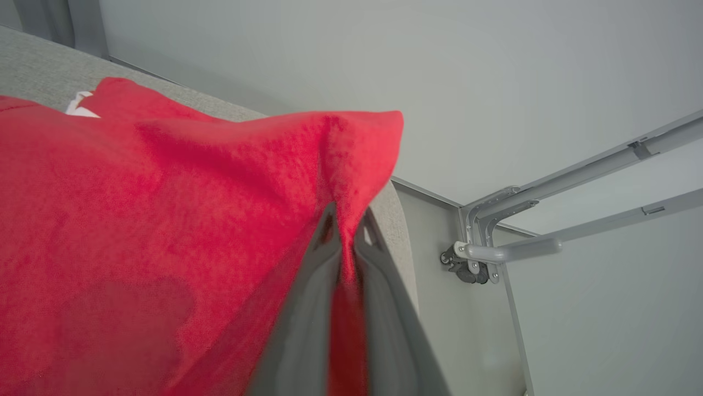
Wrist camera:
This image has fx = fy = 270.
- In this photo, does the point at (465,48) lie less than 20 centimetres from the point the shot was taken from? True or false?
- false
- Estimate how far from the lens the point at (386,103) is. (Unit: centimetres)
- Close to 52.0 centimetres.
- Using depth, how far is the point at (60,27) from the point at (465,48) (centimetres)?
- They're about 62.1 centimetres apart.
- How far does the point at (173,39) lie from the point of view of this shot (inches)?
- The point at (173,39) sits about 16.0 inches away.
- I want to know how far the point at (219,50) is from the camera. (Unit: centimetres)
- The point at (219,50) sits about 42.6 centimetres away.
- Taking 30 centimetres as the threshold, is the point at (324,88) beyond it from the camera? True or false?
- true
